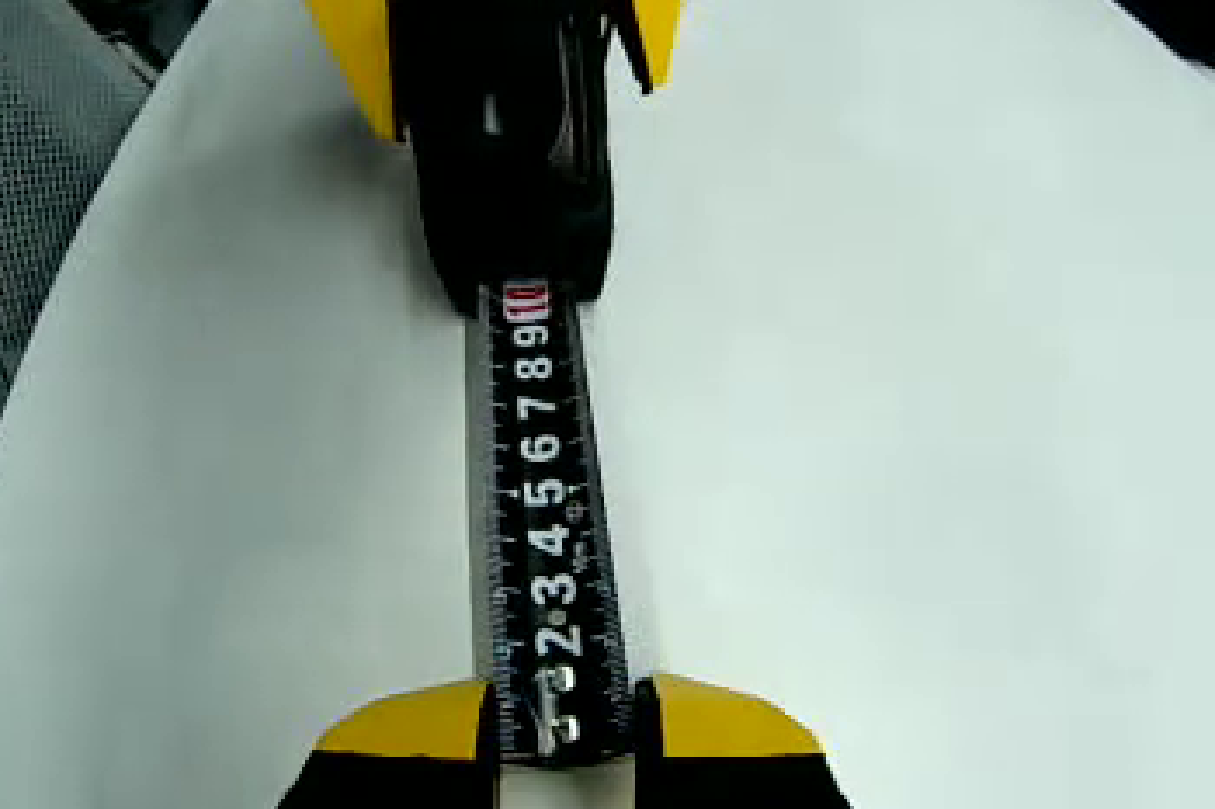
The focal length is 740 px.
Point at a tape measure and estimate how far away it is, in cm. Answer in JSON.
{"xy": [557, 668], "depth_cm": 11.4}
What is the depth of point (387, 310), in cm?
18.2
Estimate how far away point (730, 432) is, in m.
0.156
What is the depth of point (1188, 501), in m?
0.131
